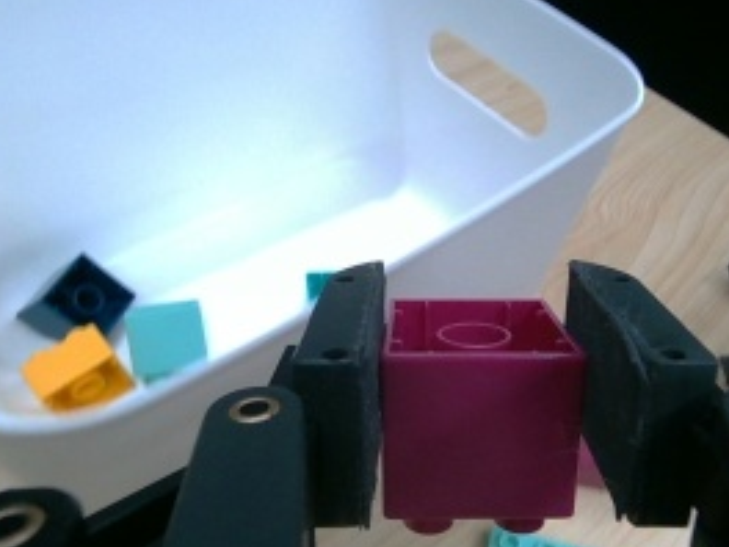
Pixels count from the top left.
Q1. How distant is the navy brick near x=75, y=291 from the teal brick near x=164, y=335, in meters? Digits only.
A1. 0.049

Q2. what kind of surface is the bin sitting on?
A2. A light wood-grain tabletop.

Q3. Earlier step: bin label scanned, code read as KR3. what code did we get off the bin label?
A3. KR3

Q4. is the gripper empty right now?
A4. No, it's holding something.

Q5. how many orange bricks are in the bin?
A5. There is one orange brick in the bin.

